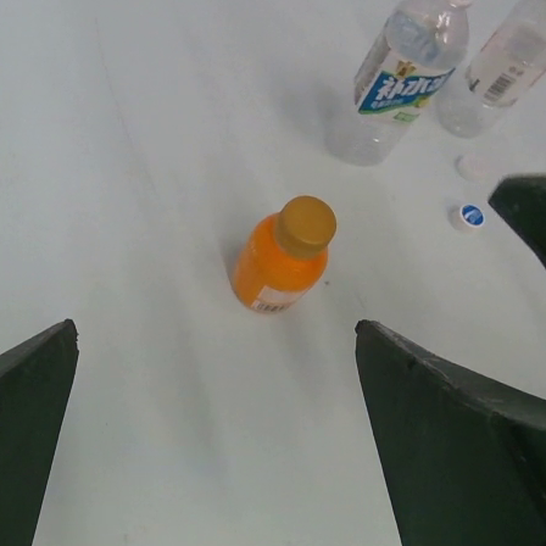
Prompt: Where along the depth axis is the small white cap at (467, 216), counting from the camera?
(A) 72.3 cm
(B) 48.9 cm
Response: B

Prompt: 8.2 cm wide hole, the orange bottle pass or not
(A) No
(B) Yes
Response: B

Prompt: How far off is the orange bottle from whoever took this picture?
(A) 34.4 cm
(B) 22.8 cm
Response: A

